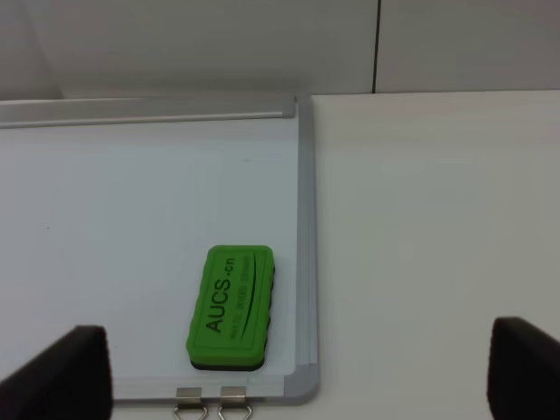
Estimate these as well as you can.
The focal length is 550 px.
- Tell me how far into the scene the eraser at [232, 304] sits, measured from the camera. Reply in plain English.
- Roughly 42.5 cm from the viewpoint.
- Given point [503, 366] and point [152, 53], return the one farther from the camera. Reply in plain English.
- Point [152, 53] is deeper.
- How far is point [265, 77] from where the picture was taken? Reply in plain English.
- About 65.4 cm from the camera.
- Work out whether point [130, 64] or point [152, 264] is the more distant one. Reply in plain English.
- Looks like point [130, 64].
